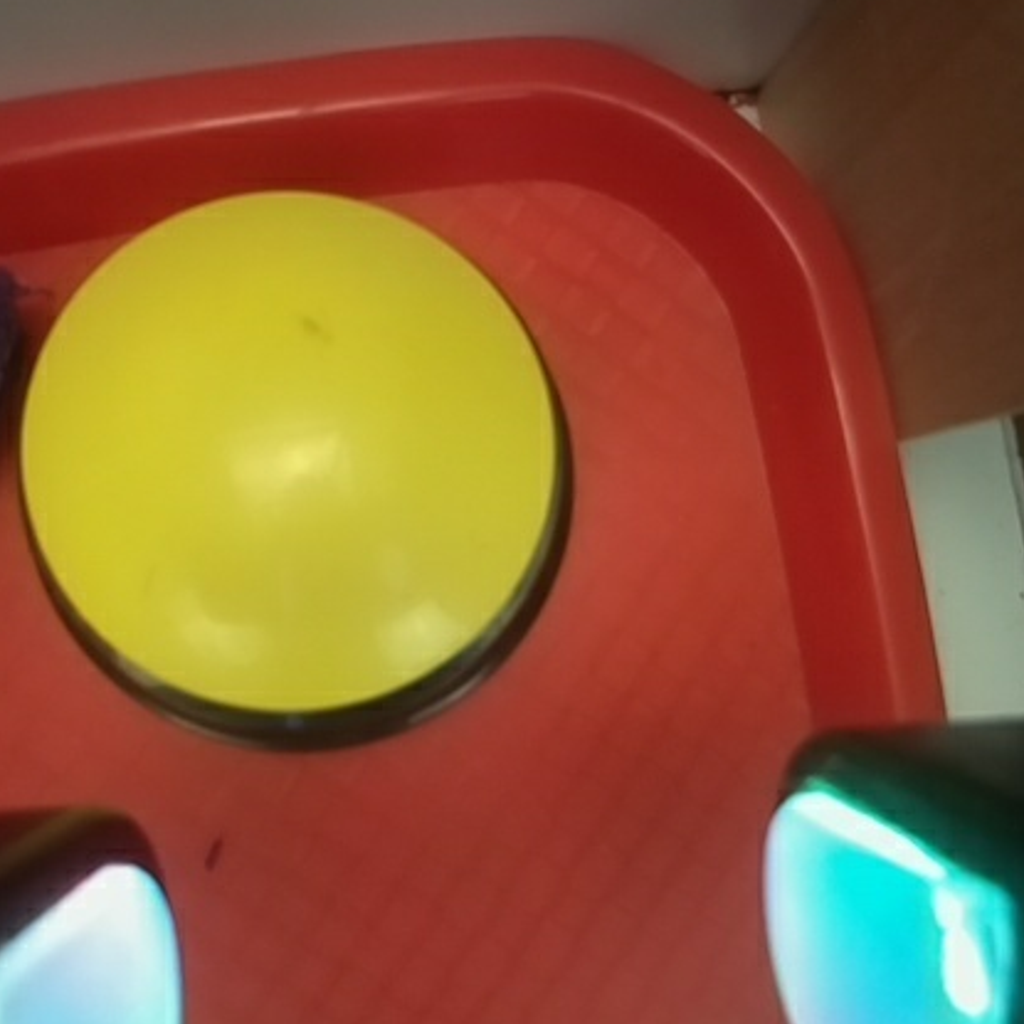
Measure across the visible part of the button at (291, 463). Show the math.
Physical size ≈ 6.8 cm
Edges: (291, 193), (291, 721)
Apparent size = 721 - 193 = 528 px
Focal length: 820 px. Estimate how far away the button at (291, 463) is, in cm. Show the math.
Depth = focal length × physical size / apparent size = 820 × 6.8 / 528 = 10.6 cm
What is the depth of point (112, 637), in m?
0.10
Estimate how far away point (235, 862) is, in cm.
13.2
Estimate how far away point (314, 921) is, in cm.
13.3
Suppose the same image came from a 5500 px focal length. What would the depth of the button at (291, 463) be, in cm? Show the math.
Depth = focal length × physical size / apparent size = 5500 × 6.8 / 528 = 70.8 cm
